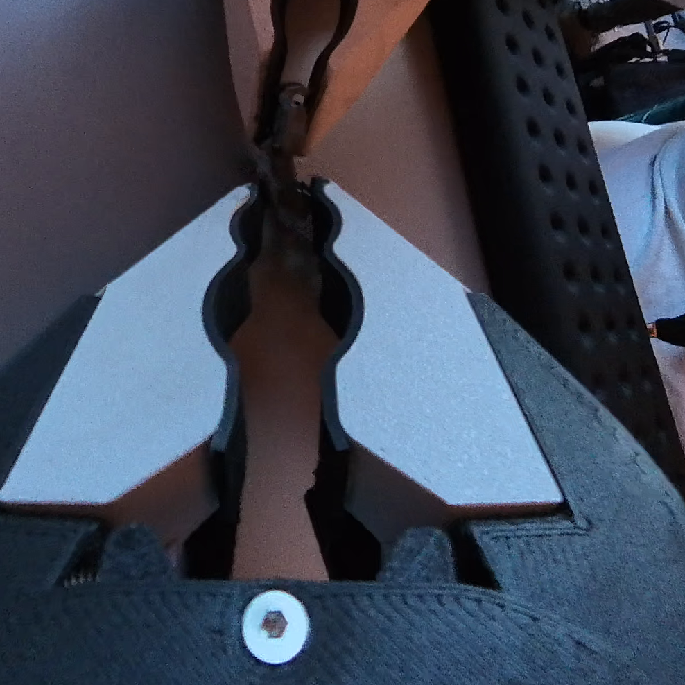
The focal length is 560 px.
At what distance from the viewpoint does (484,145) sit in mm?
231

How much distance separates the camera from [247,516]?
0.487ft

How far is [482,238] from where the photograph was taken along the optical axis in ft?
0.78

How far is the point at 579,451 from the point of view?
76mm

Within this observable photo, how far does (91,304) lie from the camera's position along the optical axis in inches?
3.55

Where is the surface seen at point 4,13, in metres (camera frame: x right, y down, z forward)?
(-0.083, -0.080, 0.117)

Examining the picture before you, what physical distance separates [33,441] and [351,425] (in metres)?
0.04

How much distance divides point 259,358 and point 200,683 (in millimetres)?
108

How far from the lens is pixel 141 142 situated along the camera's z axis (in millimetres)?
139

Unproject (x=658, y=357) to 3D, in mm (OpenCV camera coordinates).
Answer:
(171, 3, 330)

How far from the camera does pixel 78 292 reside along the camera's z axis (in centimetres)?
12.4

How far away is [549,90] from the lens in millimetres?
262

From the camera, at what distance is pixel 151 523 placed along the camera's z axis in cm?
7.1

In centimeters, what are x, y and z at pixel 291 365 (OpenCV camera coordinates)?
(-1.5, 0.5, 16.4)
